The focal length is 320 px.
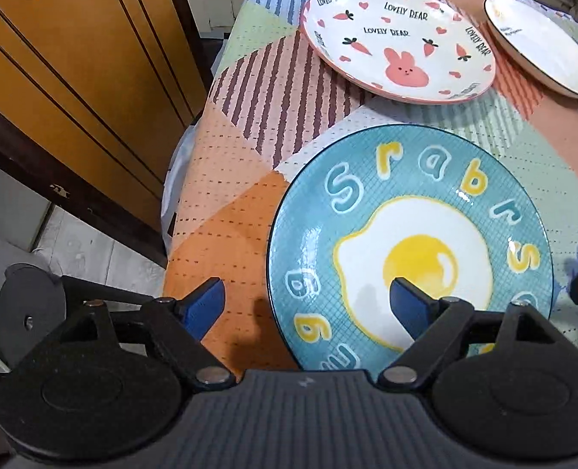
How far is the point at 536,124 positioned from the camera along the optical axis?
0.249 metres

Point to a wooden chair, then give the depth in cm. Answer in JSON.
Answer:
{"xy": [64, 50], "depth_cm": 25.0}

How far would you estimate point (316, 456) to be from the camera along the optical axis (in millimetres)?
43

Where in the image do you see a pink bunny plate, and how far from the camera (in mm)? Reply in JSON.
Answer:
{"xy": [399, 42], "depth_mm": 271}

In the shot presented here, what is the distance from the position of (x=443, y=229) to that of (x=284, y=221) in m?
0.115

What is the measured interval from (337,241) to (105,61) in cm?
36.8

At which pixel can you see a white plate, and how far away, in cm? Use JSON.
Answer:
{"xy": [545, 45], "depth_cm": 28.9}

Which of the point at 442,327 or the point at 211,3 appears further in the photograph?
the point at 211,3

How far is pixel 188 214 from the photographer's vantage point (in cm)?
22.3

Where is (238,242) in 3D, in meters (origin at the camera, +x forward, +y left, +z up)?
(0.214, 0.034, -0.005)

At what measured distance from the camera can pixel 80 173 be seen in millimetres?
307

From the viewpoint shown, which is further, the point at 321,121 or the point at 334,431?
the point at 321,121

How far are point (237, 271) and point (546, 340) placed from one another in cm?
17.9

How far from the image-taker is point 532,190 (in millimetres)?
225

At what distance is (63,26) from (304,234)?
0.354 m

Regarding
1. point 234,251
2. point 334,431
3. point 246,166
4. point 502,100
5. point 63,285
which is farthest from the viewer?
point 63,285

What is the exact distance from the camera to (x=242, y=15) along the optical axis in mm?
299

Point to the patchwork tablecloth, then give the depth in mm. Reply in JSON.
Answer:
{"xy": [231, 182], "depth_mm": 229}

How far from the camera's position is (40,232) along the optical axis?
3.269ft

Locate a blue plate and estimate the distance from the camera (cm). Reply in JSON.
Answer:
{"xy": [411, 217], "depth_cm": 21.3}

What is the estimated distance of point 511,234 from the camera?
19.5cm

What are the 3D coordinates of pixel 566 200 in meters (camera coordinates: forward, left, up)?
(0.221, -0.265, 0.026)
